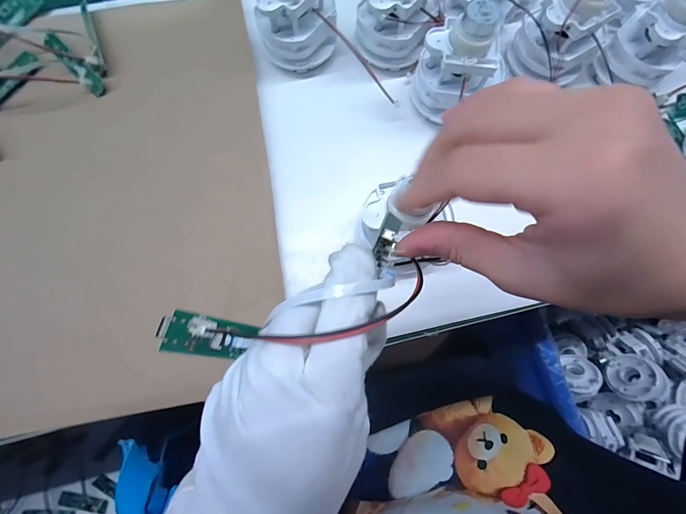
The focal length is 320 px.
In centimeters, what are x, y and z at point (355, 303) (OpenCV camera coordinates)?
(0.4, 1.7, 11.9)

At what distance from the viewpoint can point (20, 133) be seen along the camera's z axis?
290 mm

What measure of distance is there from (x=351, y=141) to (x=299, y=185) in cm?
6.4

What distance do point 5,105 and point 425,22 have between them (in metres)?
0.387

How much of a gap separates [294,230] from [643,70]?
1.084 ft

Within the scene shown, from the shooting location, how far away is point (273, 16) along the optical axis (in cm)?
26.6

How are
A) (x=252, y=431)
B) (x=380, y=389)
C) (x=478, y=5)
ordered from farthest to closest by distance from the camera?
(x=380, y=389), (x=478, y=5), (x=252, y=431)

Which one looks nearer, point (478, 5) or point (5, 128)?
point (478, 5)

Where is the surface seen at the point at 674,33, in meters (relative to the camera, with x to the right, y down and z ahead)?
(0.259, -0.174, 0.250)

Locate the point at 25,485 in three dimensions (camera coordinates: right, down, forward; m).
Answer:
(-0.531, 0.382, 0.535)

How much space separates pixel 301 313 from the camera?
0.393ft

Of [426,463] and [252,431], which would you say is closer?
[252,431]

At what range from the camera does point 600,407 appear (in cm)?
54.7

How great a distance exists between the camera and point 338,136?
29.2 cm

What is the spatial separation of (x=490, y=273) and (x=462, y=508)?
21.0 centimetres

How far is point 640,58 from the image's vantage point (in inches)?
10.78

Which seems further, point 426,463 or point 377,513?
point 426,463

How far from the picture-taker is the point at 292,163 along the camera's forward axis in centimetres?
28.1

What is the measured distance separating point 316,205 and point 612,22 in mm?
329

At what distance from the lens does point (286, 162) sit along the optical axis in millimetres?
279

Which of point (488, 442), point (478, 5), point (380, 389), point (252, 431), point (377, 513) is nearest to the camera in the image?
point (252, 431)

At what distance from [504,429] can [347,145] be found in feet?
0.946

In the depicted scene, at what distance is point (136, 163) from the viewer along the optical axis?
366mm
